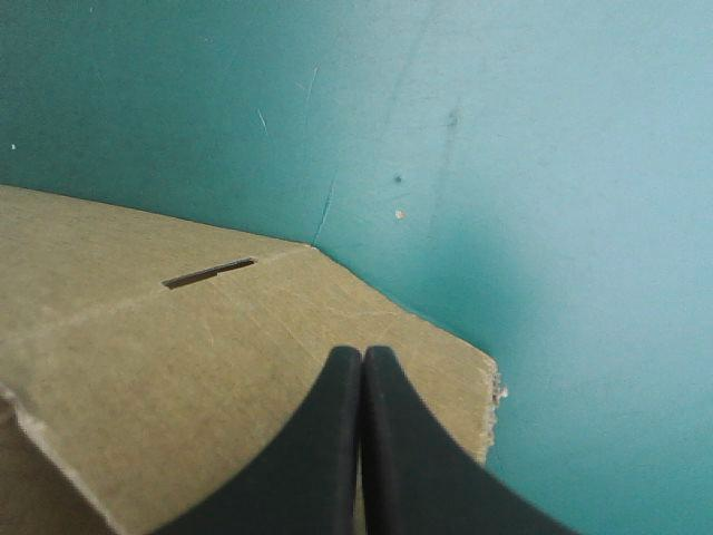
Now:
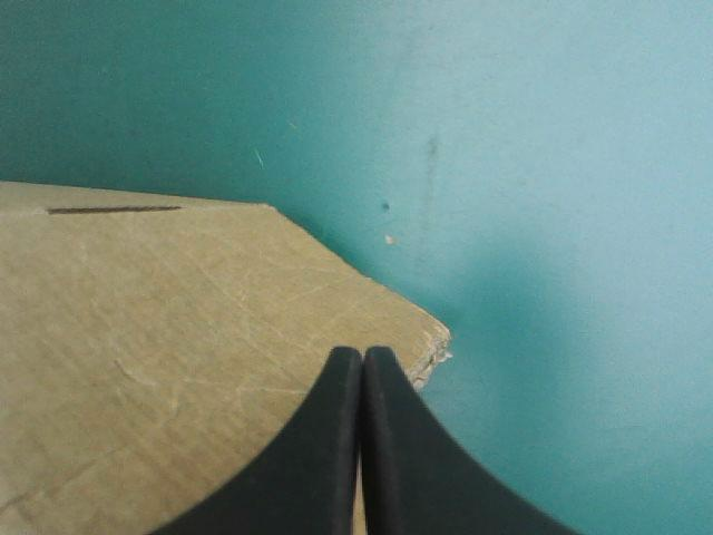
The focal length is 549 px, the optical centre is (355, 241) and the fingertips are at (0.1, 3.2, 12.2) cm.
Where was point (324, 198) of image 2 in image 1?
[334, 170]
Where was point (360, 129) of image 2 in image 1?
[377, 96]
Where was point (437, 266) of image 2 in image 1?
[447, 245]
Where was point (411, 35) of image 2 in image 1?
out of view
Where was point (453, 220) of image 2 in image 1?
[470, 197]
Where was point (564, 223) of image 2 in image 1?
[586, 207]
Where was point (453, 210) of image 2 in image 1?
[470, 187]
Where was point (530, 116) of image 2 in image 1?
[561, 92]
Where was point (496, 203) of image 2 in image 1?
[516, 182]
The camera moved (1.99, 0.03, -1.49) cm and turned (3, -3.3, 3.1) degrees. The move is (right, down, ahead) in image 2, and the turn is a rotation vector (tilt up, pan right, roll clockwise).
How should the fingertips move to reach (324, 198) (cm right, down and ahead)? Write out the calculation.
Same point in image 1: (334, 170)
Lens distortion: small
With the camera's turn undone = (334, 170) rotated by (-3, 3.3, -3.1) degrees = (363, 199)
Parallax in x = 363 − 324 = 39 px
Pixels from centre = 363 − 355 = 8 px
Depth = (focal length × move right − pixels from centre × move ahead) / parallax = (549 × 1.99 − 8 × (-1.49)) / 39 = (1092.51 − (-11.92)) / 39 = 1104.43 / 39 = 28.3 cm
Right of the camera = (x − centre x) × depth / focal length = (324 − 355) × 28.3 / 549 = -1.6 cm
Down from the camera = (y − centre y) × depth / focal length = (198 − 241) × 28.3 / 549 = -2.2 cm
Offset = (right, down, depth) − fingertips = (-1.6, -2.2, 28.3) − (0.1, 3.2, 12.2) = (-1.7, -5.4, 16.1) cm
Between the fingers? no
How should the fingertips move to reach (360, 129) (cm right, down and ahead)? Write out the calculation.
Same point in image 1: (377, 96)
Lens distortion: small
With the camera's turn undone = (377, 96) rotated by (-3, 3.3, -3.1) degrees = (401, 124)
Parallax in x = 401 − 360 = 41 px
Pixels from centre = 401 − 355 = 46 px
Depth = (focal length × move right − pixels from centre × move ahead) / parallax = (549 × 1.99 − 46 × (-1.49)) / 41 = (1092.51 − (-68.54)) / 41 = 1161.05 / 41 = 28.3 cm
Right of the camera = (x − centre x) × depth / focal length = (360 − 355) × 28.3 / 549 = 0.3 cm
Down from the camera = (y − centre y) × depth / focal length = (129 − 241) × 28.3 / 549 = -5.8 cm
Offset = (right, down, depth) − fingertips = (0.3, -5.8, 28.3) − (0.1, 3.2, 12.2) = (0.2, -9.0, 16.1) cm
Between the fingers? no
